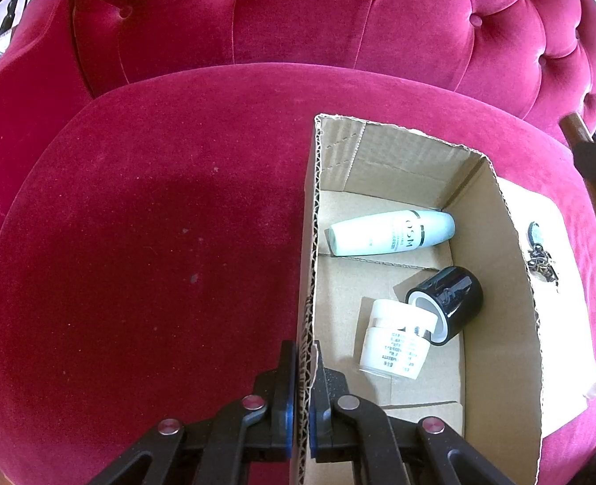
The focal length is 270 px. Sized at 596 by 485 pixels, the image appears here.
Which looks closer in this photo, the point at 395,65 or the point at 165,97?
the point at 165,97

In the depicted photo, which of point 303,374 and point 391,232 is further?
point 391,232

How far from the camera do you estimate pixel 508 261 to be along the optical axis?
0.391 feet

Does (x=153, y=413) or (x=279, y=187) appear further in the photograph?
(x=279, y=187)

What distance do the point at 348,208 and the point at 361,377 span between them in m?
0.110

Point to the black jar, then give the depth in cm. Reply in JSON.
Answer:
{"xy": [450, 302], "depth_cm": 12.5}

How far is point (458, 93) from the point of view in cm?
33.3

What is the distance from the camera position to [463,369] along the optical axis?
13.8 cm

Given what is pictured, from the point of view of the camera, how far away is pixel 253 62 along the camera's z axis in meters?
0.337

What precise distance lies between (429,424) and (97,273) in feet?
0.712

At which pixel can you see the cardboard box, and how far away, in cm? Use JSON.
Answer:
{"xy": [510, 291], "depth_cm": 11.4}

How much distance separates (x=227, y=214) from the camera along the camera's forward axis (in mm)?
189

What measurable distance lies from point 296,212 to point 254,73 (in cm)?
23.2

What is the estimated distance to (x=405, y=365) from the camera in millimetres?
114

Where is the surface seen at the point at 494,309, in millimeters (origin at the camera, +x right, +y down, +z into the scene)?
(114, 35, 125)

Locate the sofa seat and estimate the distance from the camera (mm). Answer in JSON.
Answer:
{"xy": [134, 247], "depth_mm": 174}

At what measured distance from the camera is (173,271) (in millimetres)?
167

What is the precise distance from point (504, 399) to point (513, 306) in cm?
5.2

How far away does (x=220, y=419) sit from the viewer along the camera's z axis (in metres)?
0.064

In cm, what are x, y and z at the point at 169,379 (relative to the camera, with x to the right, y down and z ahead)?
(-7.6, 7.8, 13.3)
